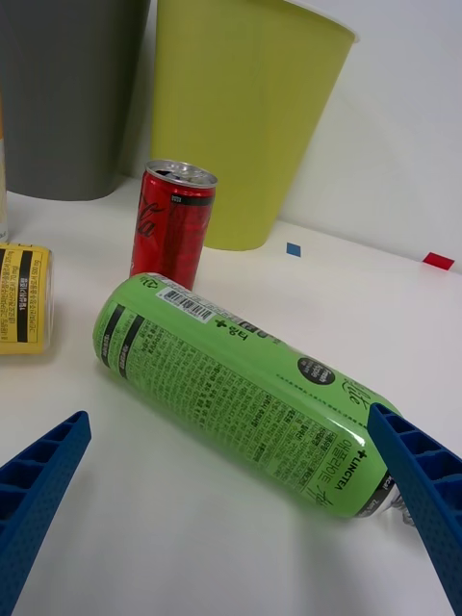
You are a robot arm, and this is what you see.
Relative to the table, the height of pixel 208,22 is 0.20 m.
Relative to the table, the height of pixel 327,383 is 0.06 m.
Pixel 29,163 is 0.04 m above the table.
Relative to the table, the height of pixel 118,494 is 0.00 m.
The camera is 0.18 m above the table.
